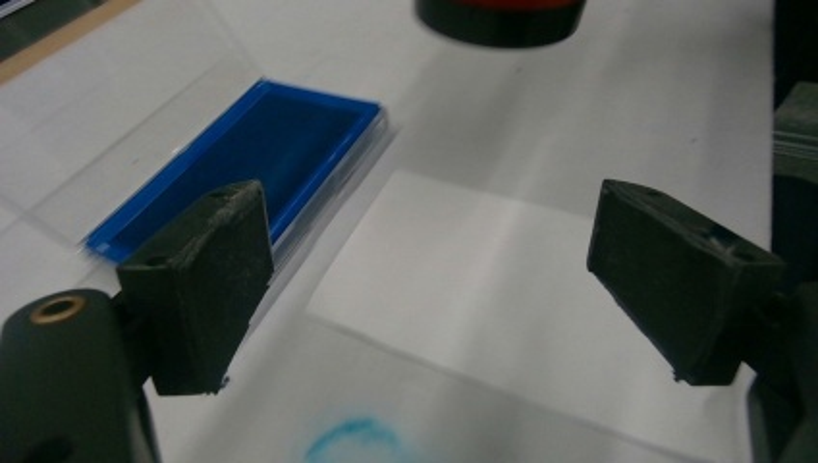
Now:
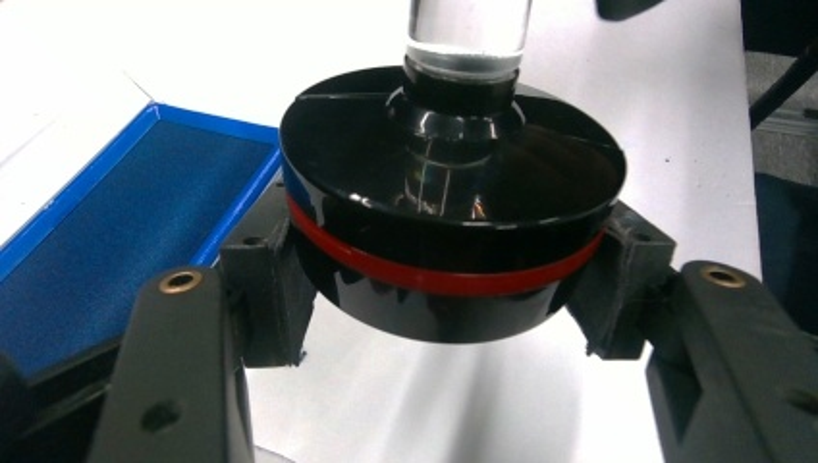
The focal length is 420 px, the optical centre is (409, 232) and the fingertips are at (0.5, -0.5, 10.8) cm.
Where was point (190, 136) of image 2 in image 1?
[291, 106]
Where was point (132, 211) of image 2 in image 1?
[247, 157]
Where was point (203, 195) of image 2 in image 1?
[304, 147]
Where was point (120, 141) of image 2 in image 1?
[236, 108]
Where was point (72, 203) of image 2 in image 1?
[201, 151]
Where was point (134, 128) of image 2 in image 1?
[247, 98]
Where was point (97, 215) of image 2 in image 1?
[221, 159]
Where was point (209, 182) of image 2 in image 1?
[308, 138]
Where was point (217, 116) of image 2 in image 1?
[314, 93]
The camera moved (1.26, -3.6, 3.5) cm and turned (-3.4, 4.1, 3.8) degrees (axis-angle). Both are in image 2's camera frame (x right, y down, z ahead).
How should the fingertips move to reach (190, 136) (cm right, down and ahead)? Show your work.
Same point in image 1: (291, 106)
Lens distortion: small
Corrected for the turn = (291, 106) rotated by (3.4, -4.1, -3.8) degrees = (246, 84)
Disparity in x = 246 - 190 = 56 px
Pixels from centre = 246 - 409 = -163 px
Depth = (focal length * move right - pixels from centre * move ahead) / disparity = (420 * 1.26 - (-163) * 3.5) / 56 = (529.2 - (-570.5)) / 56 = 1099.7 / 56 = 19.6 cm
Right of the camera = (x - centre x) * depth / focal length = (190 - 409) * 19.6 / 420 = -10.2 cm
Down from the camera = (y - centre y) * depth / focal length = (136 - 232) * 19.6 / 420 = -4.5 cm
Offset = (right, down, depth) - fingertips = (-10.2, -4.5, 19.6) - (0.5, -0.5, 10.8) = (-10.7, -4.0, 8.8) cm
If I closed now, would that point be between the fingertips? no
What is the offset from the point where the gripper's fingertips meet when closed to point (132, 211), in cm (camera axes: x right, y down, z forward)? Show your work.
Same point in image 1: (247, 157)
Lens distortion: small
Corrected for the turn = (247, 157) rotated by (3.4, -4.1, -3.8) degrees = (204, 141)
Disparity in x = 204 - 132 = 72 px
Pixels from centre = 204 - 409 = -205 px
Depth = (focal length * move right - pixels from centre * move ahead) / disparity = (420 * 1.26 - (-205) * 3.5) / 72 = (529.2 - (-717.5)) / 72 = 1246.7 / 72 = 17.3 cm
Right of the camera = (x - centre x) * depth / focal length = (132 - 409) * 17.3 / 420 = -11.4 cm
Down from the camera = (y - centre y) * depth / focal length = (211 - 232) * 17.3 / 420 = -0.9 cm
Offset = (right, down, depth) - fingertips = (-11.4, -0.9, 17.3) - (0.5, -0.5, 10.8) = (-11.9, -0.4, 6.5) cm
If I closed now, would that point be between the fingertips? no
